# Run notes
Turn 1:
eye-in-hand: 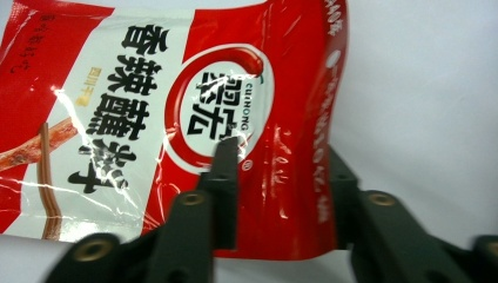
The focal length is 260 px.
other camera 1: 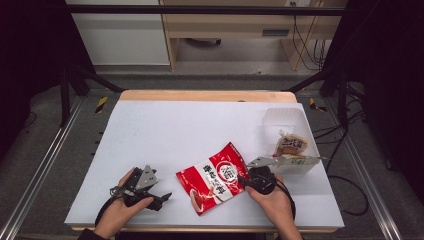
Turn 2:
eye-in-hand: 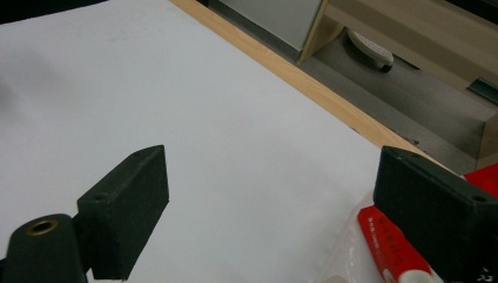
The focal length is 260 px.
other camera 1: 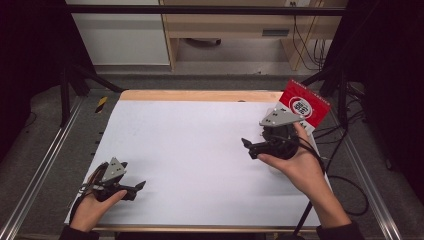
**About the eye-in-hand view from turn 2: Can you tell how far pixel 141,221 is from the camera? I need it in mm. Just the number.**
79

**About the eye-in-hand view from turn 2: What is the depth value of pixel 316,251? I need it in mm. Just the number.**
302

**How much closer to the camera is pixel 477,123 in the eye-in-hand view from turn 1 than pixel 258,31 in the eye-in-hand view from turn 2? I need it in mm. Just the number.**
1515

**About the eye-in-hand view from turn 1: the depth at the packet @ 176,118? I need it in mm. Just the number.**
137

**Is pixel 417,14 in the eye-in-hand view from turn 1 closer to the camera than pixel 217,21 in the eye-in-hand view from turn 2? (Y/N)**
Y

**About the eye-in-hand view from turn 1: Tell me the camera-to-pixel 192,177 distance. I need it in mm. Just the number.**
123

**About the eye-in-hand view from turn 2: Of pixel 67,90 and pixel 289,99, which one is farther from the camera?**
pixel 289,99

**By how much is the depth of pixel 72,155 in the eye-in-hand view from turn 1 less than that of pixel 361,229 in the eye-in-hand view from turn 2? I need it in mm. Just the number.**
206

